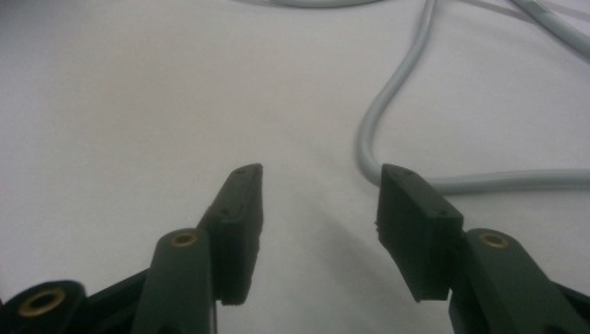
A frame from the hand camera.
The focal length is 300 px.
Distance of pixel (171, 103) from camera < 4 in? no
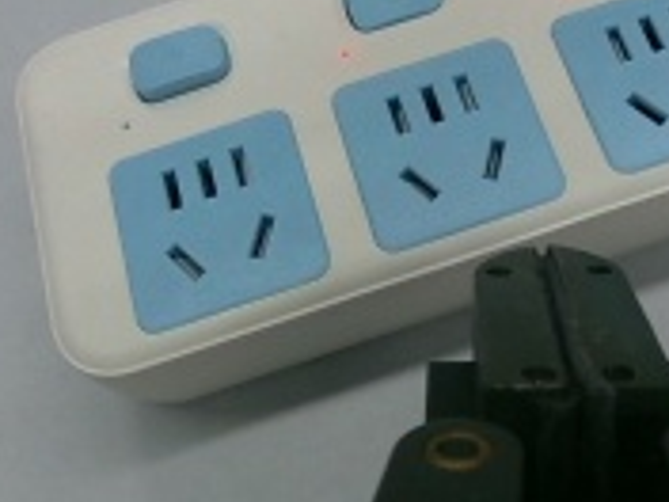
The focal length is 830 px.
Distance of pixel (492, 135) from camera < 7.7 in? yes
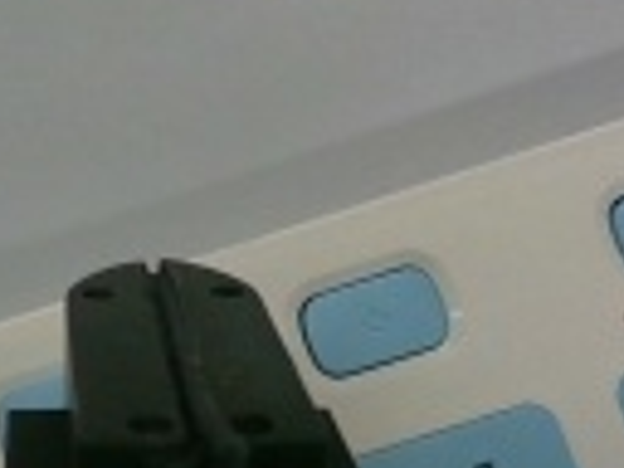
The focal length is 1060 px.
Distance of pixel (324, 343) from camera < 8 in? yes
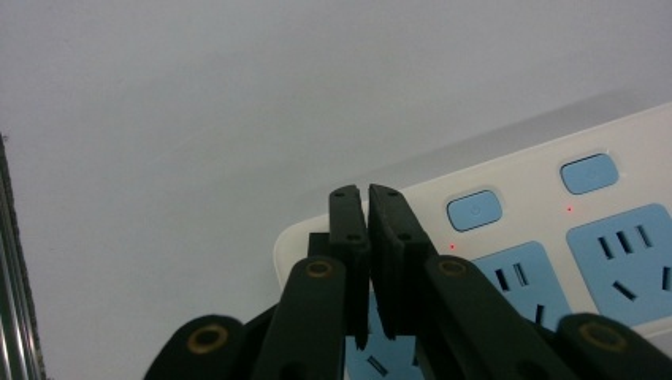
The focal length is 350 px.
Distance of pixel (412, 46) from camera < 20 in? yes
